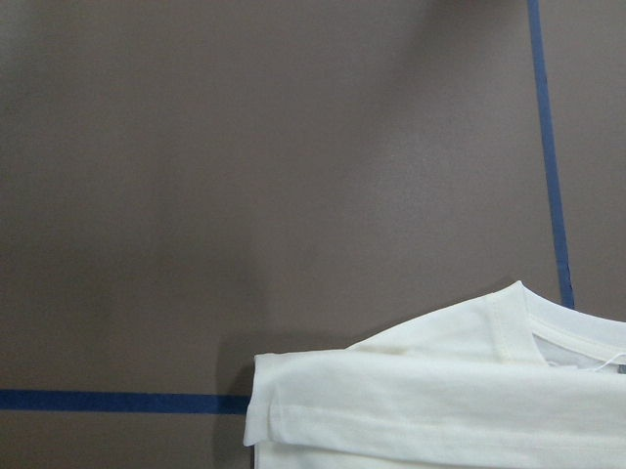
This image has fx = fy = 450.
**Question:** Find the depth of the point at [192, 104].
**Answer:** I'd estimate 284 mm.

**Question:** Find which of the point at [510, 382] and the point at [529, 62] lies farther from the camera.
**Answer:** The point at [529, 62].

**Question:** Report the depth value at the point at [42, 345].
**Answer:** Roughly 235 mm from the viewpoint.

